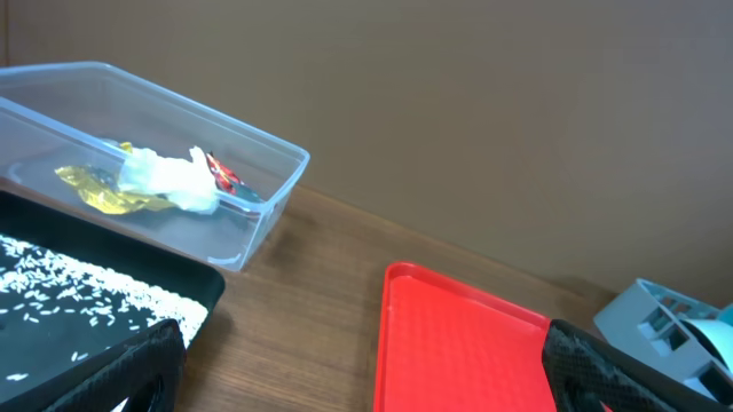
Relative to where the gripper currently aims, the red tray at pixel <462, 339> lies 11.8 centimetres to the right and 27.7 centimetres down.
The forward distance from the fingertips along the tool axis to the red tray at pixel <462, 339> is 26.9 centimetres.
